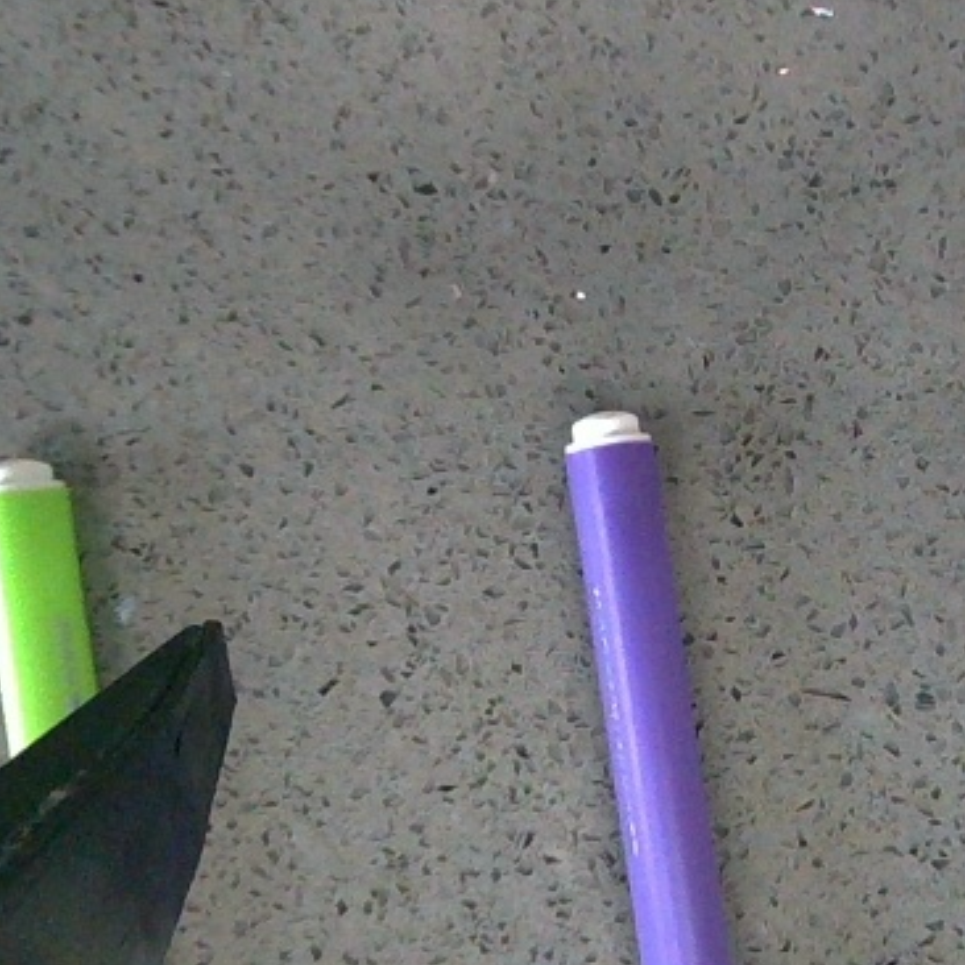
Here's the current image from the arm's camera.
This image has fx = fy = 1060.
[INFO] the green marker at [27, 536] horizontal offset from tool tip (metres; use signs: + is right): -0.098
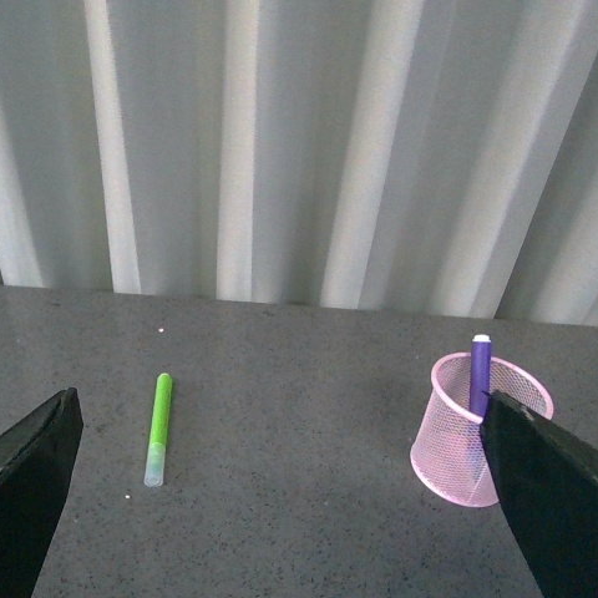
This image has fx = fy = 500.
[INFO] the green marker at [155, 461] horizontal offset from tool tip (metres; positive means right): -0.074
